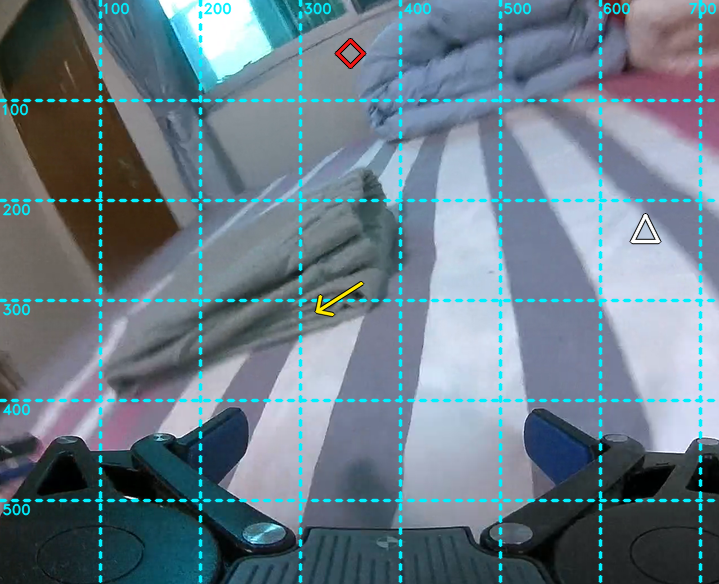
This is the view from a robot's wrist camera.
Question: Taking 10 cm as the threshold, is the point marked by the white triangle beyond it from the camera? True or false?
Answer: true

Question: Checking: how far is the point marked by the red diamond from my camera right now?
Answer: approx. 154.9 cm

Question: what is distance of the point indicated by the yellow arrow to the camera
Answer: approx. 31.5 cm

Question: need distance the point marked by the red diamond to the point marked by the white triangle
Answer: approx. 165.7 cm

